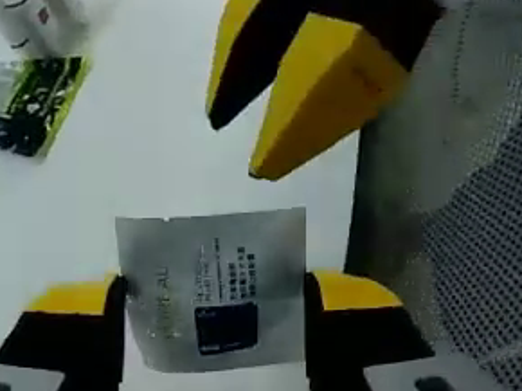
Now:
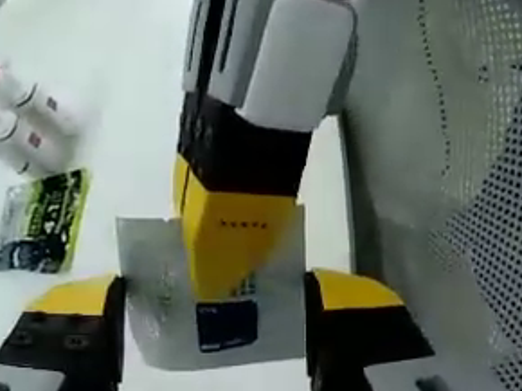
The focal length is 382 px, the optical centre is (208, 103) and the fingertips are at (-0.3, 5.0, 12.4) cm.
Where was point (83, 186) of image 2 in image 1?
[80, 74]
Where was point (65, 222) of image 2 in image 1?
[52, 107]
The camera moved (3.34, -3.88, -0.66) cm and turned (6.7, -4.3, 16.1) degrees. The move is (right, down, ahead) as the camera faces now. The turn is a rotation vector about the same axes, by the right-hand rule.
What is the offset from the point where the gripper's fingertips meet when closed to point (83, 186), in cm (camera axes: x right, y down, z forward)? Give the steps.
Match in image 1: (80, 74)
Lens distortion: too large to triangulate
Depth by eye ≈ 36.2 cm
Right of the camera ≈ -12.5 cm
Down from the camera ≈ 8.3 cm
Offset = (right, down, depth) - fingertips = (-12.5, 8.3, 36.2) - (-0.3, 5.0, 12.4) = (-12.2, 3.3, 23.8) cm
Would the fingertips close on that exact spot? no
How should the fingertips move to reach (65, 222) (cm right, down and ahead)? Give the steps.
Match in image 1: (52, 107)
Lens distortion: too large to triangulate
Depth by eye ≈ 34.3 cm
Right of the camera ≈ -14.0 cm
Down from the camera ≈ 11.6 cm
Offset = (right, down, depth) - fingertips = (-14.0, 11.6, 34.3) - (-0.3, 5.0, 12.4) = (-13.7, 6.6, 21.9) cm
Would the fingertips close on that exact spot? no
